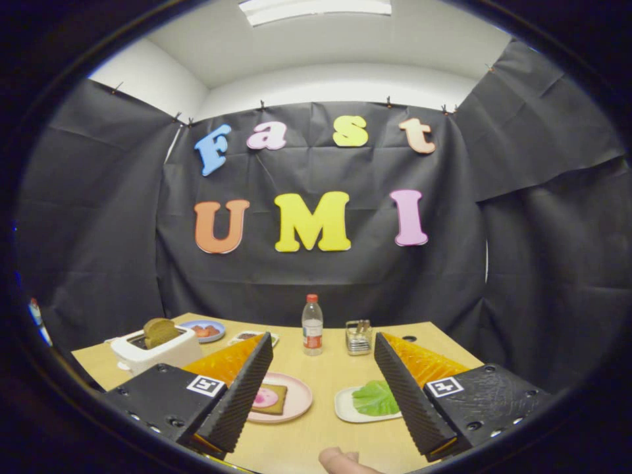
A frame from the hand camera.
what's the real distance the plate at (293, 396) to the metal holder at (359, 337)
~30.6cm
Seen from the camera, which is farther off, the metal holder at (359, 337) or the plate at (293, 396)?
It would be the metal holder.
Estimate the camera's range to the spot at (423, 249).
94.4cm, roughly.
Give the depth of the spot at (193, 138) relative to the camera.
Depth: 111.7cm.
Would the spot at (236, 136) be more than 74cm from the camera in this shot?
yes
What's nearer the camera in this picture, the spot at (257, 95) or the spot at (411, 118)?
It looks like the spot at (411, 118) is nearer.
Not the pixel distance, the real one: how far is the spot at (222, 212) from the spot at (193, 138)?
Around 72.7cm.
